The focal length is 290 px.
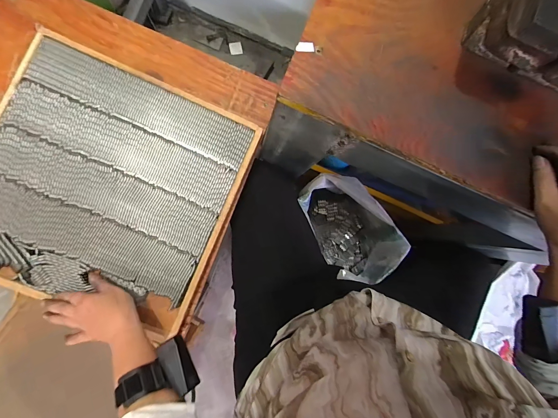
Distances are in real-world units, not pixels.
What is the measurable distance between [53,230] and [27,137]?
155mm

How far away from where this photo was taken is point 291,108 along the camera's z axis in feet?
1.087

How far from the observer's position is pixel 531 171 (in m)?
0.345

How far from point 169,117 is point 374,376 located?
1.549ft

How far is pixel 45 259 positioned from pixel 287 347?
403mm

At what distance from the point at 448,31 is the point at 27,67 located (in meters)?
0.622

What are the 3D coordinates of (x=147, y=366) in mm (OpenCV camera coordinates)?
(-173, 206, 375)

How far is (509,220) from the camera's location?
420 mm

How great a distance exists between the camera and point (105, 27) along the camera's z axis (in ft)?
1.668

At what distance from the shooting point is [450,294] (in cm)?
64.4

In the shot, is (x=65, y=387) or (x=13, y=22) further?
(x=65, y=387)

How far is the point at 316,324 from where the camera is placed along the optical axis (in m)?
0.367

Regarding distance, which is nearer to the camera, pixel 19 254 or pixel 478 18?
pixel 478 18

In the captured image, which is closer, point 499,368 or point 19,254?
point 499,368

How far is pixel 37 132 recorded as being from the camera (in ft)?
1.509

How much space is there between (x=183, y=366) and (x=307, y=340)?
6.49 inches

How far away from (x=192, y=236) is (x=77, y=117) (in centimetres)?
27.0

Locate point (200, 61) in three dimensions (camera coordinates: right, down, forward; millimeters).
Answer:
(-144, -271, 528)

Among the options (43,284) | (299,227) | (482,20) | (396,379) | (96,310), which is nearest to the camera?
(396,379)

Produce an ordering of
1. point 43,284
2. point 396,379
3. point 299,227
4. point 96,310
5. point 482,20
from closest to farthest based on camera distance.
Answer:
1. point 396,379
2. point 482,20
3. point 96,310
4. point 43,284
5. point 299,227

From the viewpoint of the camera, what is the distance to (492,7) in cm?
28.7

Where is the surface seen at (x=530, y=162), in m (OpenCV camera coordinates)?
(0.302, -0.056, 0.344)

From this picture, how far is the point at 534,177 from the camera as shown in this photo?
0.345 metres
